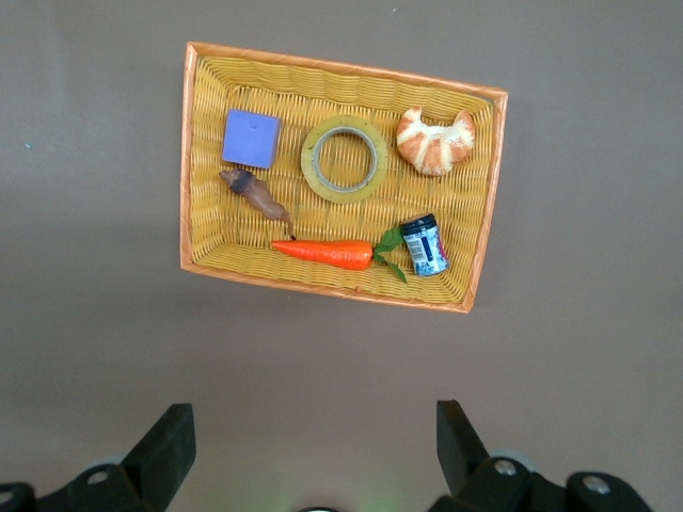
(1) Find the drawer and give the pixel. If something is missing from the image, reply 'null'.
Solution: null
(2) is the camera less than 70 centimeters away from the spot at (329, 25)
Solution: Yes.
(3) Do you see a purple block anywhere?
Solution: Yes.
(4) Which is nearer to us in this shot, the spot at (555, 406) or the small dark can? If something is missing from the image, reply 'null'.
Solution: The small dark can.
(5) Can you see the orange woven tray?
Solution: Yes.
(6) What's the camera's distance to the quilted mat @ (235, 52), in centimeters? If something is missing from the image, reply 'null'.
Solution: null
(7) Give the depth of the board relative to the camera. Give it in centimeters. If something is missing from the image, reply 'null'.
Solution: null
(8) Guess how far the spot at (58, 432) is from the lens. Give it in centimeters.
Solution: 66.1 centimeters.
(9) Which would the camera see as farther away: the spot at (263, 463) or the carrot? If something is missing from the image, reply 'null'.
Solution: The spot at (263, 463).
